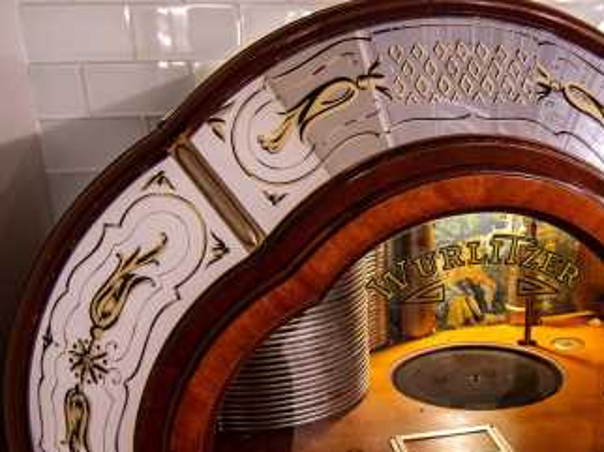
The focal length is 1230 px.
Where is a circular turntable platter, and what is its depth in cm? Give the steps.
Pixel: (477, 377)
Edge pixels: (394, 376), (561, 377)
Size in the image = √((561 − 394)² + (377 − 376)²) = 167 px
Actual size ≈ 21.1 cm
Depth = focal length × actual size ÷ size in the image = 1230 × 21.1 ÷ 167 = 155.4 cm
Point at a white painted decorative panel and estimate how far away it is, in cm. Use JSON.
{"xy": [119, 336], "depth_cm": 133.1}
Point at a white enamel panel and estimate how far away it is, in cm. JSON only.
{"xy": [424, 105], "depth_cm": 132.6}
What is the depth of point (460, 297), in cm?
142.9
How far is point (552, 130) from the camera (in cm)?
136.1
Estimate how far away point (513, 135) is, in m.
1.340
